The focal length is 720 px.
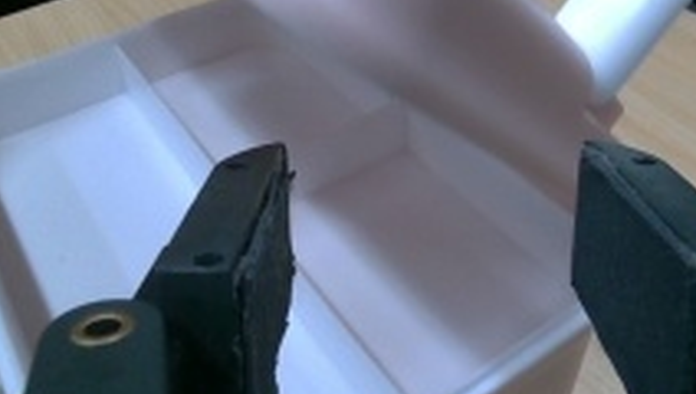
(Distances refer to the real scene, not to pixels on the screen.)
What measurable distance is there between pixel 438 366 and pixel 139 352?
5.98 inches

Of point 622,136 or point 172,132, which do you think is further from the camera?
point 622,136

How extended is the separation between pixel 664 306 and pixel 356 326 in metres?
0.149

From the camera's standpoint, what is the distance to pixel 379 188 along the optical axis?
0.847ft

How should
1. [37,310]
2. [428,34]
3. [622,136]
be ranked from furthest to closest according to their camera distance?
[622,136] → [37,310] → [428,34]

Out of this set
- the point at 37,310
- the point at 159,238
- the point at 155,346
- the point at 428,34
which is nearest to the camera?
the point at 155,346

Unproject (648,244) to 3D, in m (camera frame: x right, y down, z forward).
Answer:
(0.033, 0.005, 0.078)

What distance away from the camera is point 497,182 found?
23.3 centimetres

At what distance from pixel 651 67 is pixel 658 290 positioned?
17.85 inches

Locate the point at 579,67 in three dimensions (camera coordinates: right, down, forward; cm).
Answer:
(4.1, -2.3, 12.4)

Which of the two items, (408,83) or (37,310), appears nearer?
(408,83)

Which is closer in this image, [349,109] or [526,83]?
[526,83]

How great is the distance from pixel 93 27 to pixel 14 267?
361mm

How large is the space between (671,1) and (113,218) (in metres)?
0.196

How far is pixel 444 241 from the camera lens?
9.42 inches

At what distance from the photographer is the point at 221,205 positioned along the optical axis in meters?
0.085

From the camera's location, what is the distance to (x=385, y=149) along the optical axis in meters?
0.265

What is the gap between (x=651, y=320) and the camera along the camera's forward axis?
7.9cm

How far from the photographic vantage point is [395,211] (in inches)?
9.86

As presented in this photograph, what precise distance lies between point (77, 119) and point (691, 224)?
0.266 meters

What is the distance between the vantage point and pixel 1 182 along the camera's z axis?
271mm

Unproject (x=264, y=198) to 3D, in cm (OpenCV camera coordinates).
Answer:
(-1.0, 0.0, 8.8)

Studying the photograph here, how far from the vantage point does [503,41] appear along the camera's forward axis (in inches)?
4.24
